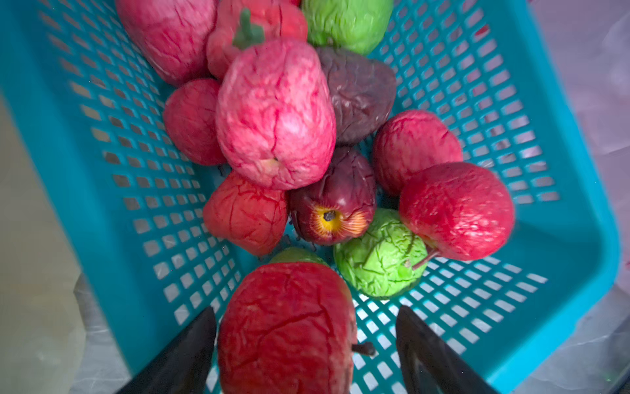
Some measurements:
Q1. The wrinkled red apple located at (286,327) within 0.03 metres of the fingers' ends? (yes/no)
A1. yes

